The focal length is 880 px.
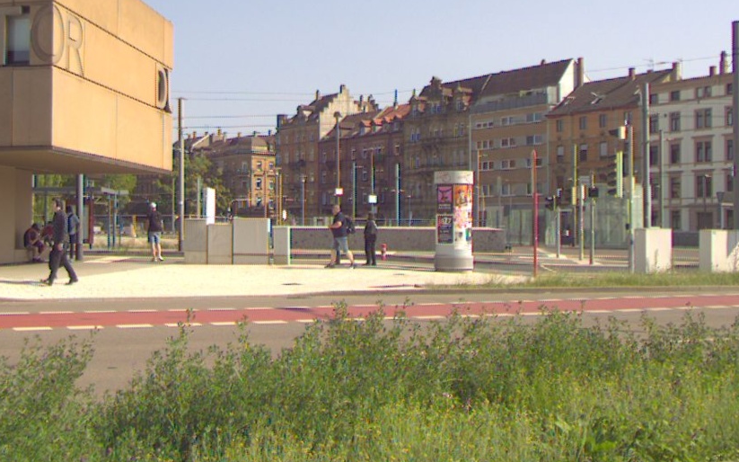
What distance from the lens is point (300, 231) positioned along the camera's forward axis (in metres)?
52.9

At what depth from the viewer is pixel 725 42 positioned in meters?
27.6

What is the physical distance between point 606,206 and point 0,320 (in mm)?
55310

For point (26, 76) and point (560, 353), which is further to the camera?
point (26, 76)

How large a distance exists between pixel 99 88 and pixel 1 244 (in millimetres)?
5599

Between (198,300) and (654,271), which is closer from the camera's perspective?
(198,300)

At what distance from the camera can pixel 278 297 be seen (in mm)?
15452

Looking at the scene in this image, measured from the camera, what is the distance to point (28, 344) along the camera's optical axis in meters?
9.40

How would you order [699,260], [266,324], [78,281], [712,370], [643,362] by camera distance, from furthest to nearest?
[699,260] → [78,281] → [266,324] → [643,362] → [712,370]

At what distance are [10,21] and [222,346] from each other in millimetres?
12996

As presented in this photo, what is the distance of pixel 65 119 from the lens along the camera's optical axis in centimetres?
2026

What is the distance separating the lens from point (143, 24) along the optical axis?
25.6 m

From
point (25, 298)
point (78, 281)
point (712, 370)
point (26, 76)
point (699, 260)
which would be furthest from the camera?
point (699, 260)

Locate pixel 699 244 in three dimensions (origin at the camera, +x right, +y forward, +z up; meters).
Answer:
(8.28, 24.20, -0.30)

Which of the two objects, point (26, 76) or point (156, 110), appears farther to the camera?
point (156, 110)

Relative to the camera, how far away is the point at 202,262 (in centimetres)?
2545

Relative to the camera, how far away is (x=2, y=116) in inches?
756

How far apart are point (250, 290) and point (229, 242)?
34.4 ft

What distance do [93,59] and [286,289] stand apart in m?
8.45

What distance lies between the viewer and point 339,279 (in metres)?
20.2

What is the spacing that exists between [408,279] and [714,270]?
7581mm

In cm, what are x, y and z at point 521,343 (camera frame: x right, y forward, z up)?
(107, 674, -79)

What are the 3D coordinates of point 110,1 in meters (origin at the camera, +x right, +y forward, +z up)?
(-7.02, 23.06, 5.98)
